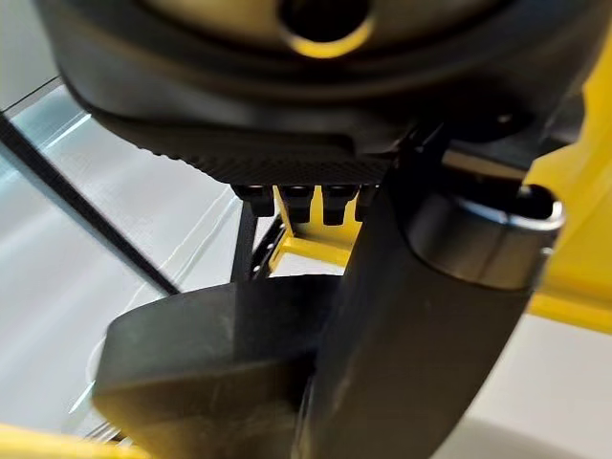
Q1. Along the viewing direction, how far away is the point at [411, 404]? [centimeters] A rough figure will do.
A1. 7 cm.

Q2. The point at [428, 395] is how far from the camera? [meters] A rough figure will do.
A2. 0.07 m.

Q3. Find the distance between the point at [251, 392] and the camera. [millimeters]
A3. 88 mm.

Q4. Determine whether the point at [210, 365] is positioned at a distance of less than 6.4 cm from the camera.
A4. No.

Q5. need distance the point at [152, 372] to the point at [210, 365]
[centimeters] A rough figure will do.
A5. 2 cm.

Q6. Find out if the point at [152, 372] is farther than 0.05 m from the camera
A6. Yes.

